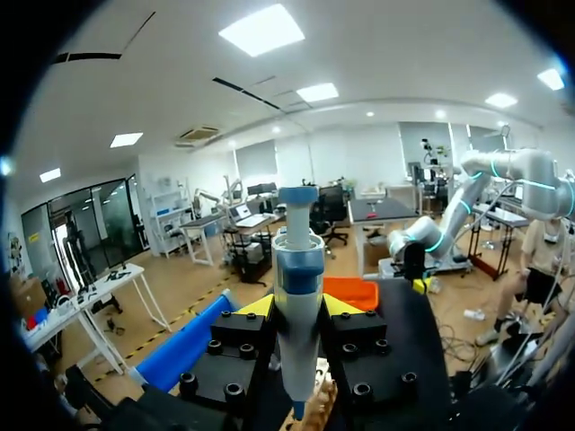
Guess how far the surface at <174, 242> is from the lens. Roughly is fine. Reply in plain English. Relative to the camera, the surface at <174, 242> sits at a depth of 3.85 meters.
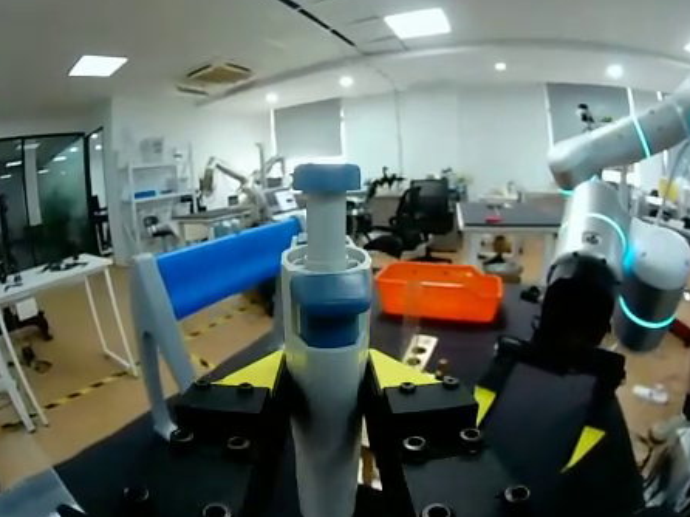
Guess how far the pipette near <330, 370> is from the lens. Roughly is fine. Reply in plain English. Relative to the camera, the pipette near <330, 370> sits at a depth of 0.08 meters.
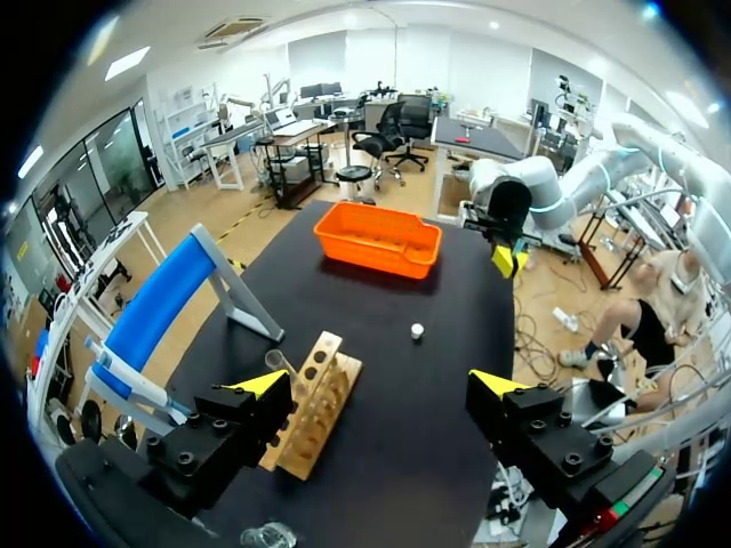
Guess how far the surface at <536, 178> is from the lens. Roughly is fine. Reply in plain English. Relative to the camera, the surface at <536, 178> sits at a depth of 0.37 meters.
